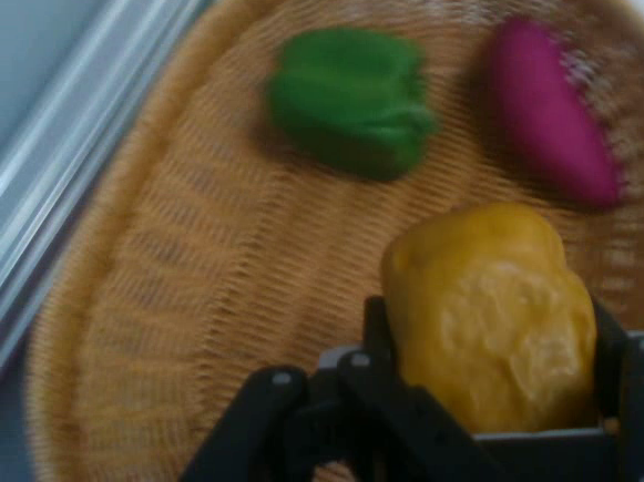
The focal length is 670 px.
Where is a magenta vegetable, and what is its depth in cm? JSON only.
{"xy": [551, 108], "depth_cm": 32.8}
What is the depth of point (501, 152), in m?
0.358
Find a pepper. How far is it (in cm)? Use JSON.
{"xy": [348, 101], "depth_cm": 32.5}
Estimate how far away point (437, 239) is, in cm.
16.2
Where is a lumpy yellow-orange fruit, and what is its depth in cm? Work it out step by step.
Pixel: (492, 315)
Opposite edges: (391, 329), (593, 309)
Apparent size = sqrt((593 - 391)^2 + (329 - 309)^2) = 203 px
Real size: about 4.5 cm
Depth = focal length * real size / apparent size = 670 * 4.5 / 203 = 14.9 cm
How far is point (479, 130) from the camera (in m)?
0.364
